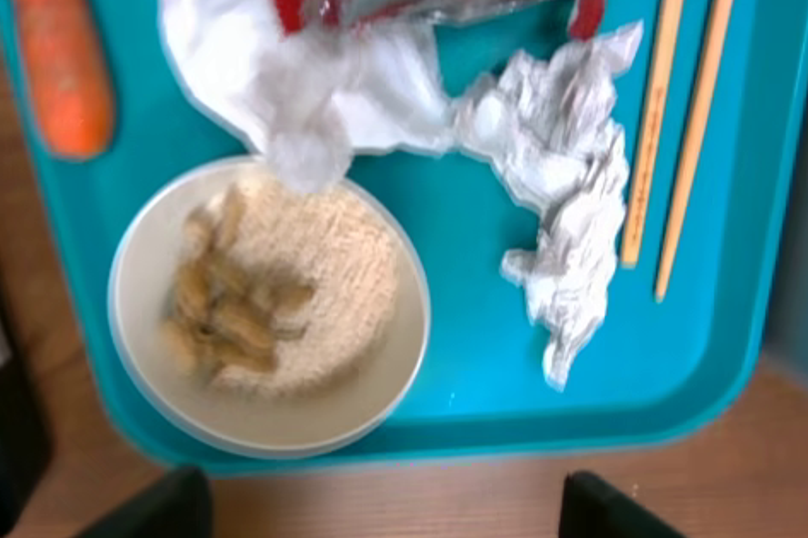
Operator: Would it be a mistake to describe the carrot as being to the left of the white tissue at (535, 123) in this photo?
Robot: no
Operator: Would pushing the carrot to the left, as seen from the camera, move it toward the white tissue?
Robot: no
